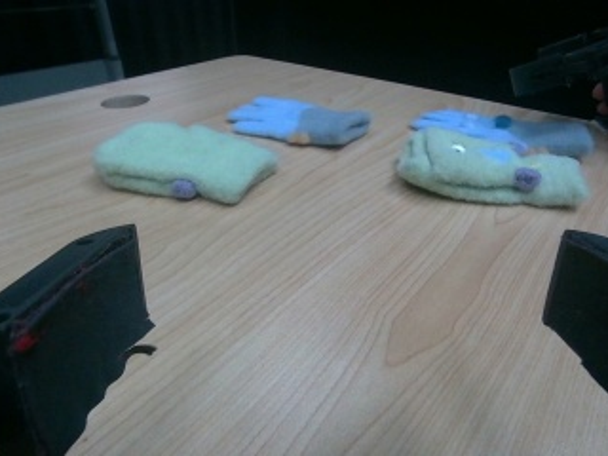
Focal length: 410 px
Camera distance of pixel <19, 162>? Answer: It's about 0.31 m away.
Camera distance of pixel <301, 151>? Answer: It's about 0.33 m away.
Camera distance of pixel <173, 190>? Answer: It's about 0.26 m away.
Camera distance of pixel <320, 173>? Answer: It's about 0.30 m away.
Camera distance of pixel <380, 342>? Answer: It's about 0.17 m away.
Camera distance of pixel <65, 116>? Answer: It's about 0.40 m away.
